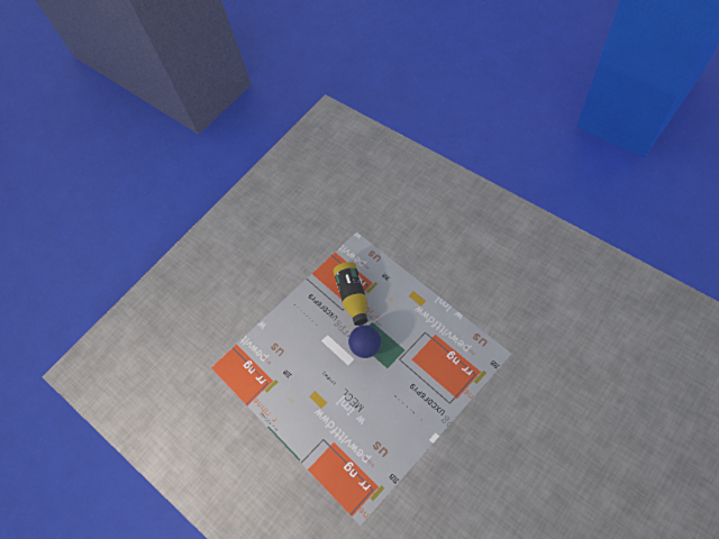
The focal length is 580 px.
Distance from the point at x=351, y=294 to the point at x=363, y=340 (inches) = 4
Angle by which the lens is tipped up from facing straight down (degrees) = 28
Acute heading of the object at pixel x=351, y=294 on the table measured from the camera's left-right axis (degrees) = 74
